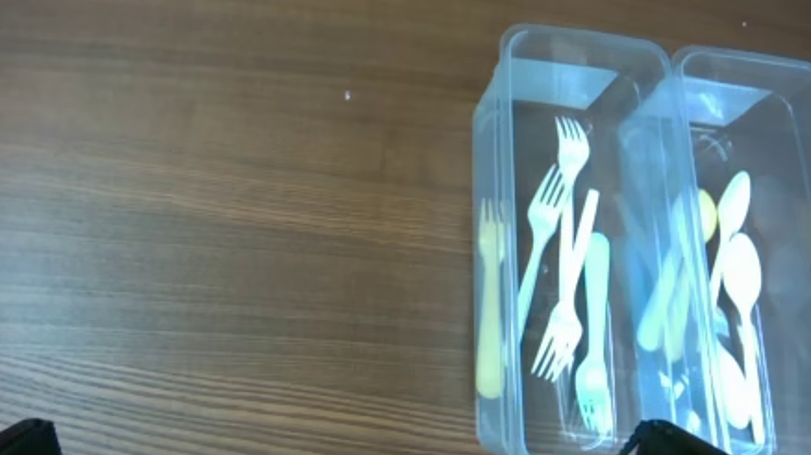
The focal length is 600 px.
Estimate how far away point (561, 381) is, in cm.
46.3
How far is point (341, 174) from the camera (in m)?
0.495
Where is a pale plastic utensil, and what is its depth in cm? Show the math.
Pixel: (743, 263)
Edge pixels: (737, 234), (763, 443)
Span in the image = sqrt((763 - 737)**2 + (443 - 234)**2) = 211 px
Real span ~ 17.0 cm
Depth = focal length * real span / span in the image = 600 * 17.0 / 211 = 48.3 cm
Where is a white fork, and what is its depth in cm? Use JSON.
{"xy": [545, 208], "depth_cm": 50.6}
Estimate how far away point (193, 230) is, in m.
0.466
